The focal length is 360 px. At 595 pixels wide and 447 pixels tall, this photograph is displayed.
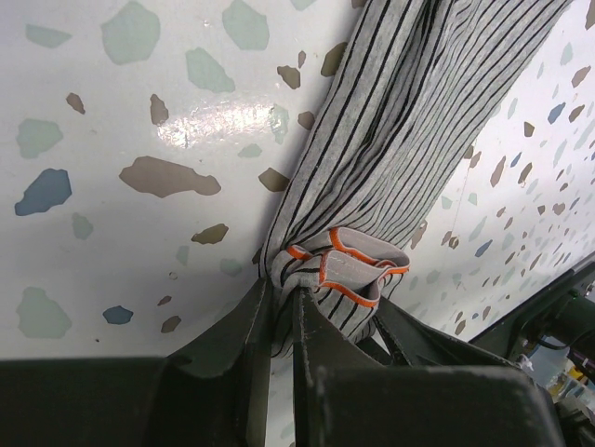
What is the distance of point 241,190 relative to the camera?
0.129 m

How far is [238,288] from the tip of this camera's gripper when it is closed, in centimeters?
1.9

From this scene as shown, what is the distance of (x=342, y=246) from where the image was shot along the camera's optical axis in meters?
0.145

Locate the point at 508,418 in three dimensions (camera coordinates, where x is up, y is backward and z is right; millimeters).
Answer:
(-16, -30, 17)

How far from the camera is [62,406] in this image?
3.1 centimetres

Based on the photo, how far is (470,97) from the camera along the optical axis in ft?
0.517

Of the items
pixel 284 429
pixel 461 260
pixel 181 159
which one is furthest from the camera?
pixel 461 260

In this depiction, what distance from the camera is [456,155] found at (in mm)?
174

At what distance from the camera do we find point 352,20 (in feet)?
0.403

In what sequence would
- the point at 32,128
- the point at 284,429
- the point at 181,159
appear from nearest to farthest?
the point at 32,128
the point at 181,159
the point at 284,429

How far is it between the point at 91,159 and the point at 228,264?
61mm

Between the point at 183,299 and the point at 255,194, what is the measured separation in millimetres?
48

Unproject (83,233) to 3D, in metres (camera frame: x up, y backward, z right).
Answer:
(-0.002, -0.105, -0.065)

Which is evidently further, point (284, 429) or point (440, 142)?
point (284, 429)

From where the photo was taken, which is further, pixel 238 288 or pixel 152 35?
pixel 238 288

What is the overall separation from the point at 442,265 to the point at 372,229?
4.15 inches

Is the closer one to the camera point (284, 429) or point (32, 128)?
point (32, 128)

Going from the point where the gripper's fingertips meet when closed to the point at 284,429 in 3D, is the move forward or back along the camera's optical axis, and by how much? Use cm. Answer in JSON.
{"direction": "forward", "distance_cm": 7.9}

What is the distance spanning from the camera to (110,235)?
0.361 feet

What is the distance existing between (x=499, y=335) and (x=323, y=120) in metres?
0.371

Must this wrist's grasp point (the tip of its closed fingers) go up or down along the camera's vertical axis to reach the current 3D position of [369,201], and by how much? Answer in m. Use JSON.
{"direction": "up", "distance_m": 0.035}

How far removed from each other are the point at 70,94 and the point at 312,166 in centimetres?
7.7

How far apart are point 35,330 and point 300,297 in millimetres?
83

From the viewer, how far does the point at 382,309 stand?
171 mm

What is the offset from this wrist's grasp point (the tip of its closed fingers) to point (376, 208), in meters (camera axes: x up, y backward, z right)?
(0.032, -0.009, 0.039)

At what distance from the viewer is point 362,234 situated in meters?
0.155

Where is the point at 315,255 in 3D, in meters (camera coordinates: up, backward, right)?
(-0.011, -0.141, 0.005)
